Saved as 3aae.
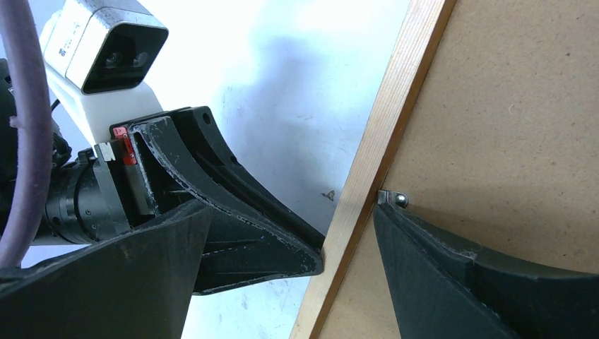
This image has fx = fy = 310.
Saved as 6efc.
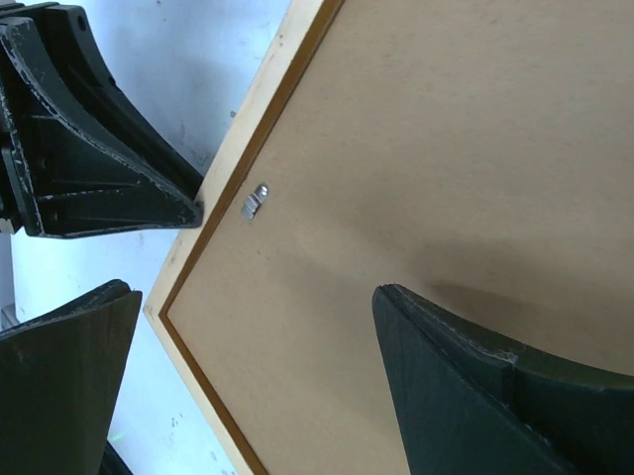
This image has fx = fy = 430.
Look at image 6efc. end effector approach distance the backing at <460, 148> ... 1.4 inches
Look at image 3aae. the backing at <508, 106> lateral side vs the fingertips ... Right
